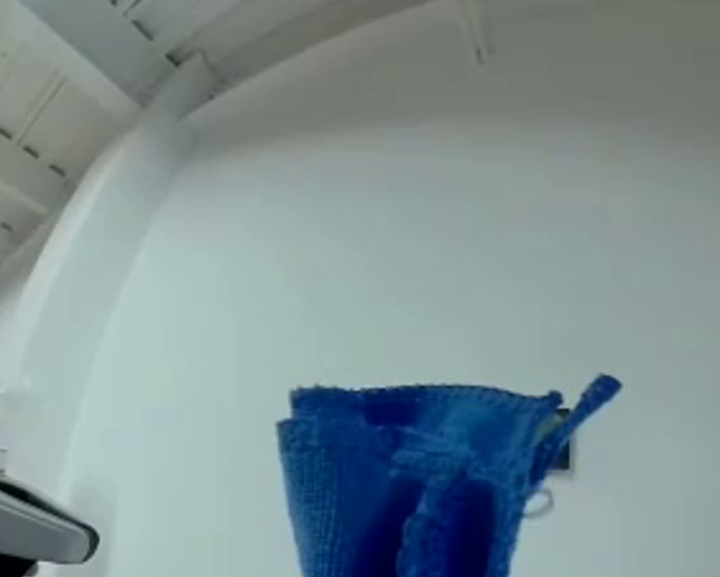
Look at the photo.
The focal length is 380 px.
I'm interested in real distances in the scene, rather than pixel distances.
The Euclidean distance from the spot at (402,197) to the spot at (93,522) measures 1242 mm.
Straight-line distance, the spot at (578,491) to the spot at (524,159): 656 mm.
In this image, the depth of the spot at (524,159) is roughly 788 mm.
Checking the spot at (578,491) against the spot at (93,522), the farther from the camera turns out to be the spot at (93,522).
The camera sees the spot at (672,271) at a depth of 511 mm.
